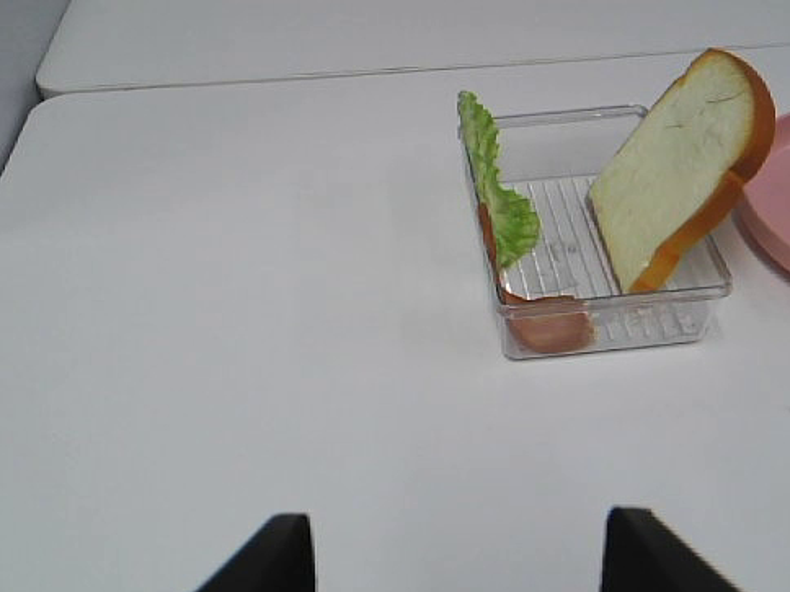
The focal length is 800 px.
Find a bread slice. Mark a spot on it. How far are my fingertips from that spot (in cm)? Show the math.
Where the fingertips would meet: at (452, 566), depth ≈ 12.1 cm
Bread slice: at (676, 178), depth ≈ 48.1 cm
Forward = object depth - fingertip depth = 48.1 - 12.1 = 36.0 cm
Right of the fingertips ≈ 13.3 cm
Down from the fingertips ≈ -13.7 cm
Distance = √(forward² + right² + down²) = √(36.0² + 13.3² + (-13.7)²) = 40.8 cm
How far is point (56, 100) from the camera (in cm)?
68.3
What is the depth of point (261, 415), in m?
0.46
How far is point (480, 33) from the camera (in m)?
0.74
